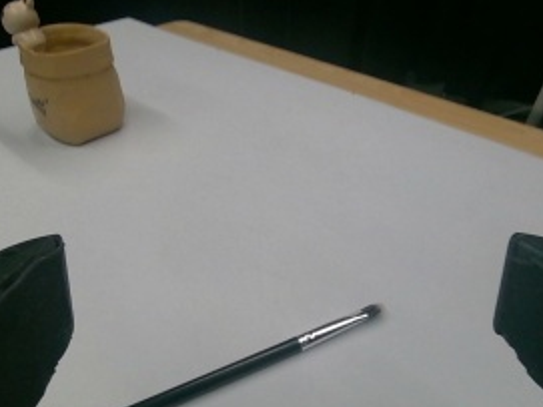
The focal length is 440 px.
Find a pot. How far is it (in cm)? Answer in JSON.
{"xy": [71, 81], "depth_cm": 33.2}
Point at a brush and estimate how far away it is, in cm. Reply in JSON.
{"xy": [233, 371], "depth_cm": 20.1}
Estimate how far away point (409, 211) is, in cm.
29.8
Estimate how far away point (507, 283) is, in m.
0.083
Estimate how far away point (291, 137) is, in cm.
37.8
